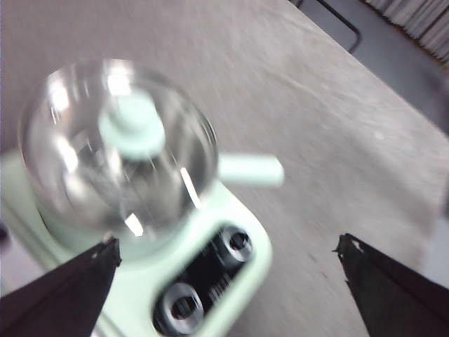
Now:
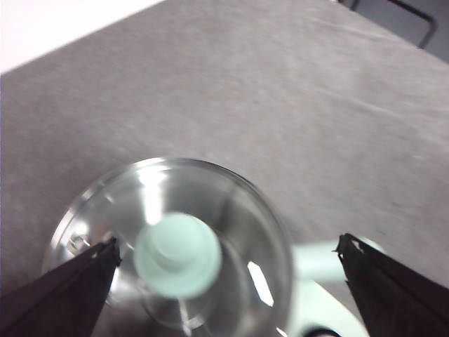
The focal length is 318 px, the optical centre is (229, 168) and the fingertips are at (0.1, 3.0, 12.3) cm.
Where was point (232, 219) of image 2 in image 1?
[176, 134]
